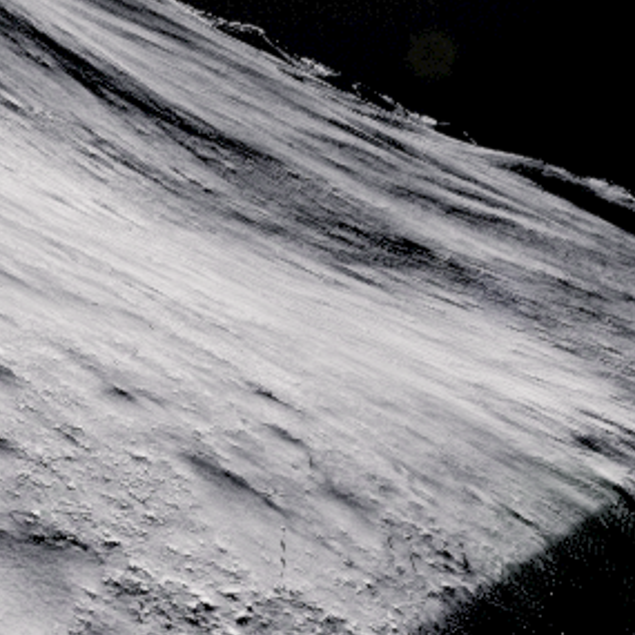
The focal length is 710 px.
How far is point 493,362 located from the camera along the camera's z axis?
2803cm

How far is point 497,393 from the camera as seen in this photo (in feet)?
72.4

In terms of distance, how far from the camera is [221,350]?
456 inches

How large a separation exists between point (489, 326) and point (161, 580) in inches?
1221

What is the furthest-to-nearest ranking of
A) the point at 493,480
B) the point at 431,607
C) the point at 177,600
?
the point at 493,480, the point at 431,607, the point at 177,600

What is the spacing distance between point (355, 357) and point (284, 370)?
500 centimetres

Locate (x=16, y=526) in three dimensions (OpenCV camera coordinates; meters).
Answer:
(-1.81, 1.22, 5.36)

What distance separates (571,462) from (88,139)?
24610mm

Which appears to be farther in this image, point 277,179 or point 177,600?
point 277,179

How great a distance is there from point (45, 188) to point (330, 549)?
15.0 m

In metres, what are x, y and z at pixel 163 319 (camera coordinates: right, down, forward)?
(-2.21, -0.08, 11.65)

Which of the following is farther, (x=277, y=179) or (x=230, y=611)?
(x=277, y=179)

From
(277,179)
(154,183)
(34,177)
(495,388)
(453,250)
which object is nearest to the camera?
(34,177)

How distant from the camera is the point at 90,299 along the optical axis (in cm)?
1065

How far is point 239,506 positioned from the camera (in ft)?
23.9

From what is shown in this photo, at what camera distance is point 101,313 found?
33.8 ft

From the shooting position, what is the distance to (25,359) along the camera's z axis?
24.5 ft

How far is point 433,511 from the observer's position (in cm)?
1014

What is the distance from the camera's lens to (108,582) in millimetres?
5370

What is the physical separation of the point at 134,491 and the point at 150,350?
3419mm

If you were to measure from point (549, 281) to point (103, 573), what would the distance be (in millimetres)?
55417

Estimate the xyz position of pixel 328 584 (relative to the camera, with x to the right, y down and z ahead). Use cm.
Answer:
(18, 224, 696)

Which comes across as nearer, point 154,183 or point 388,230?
point 154,183
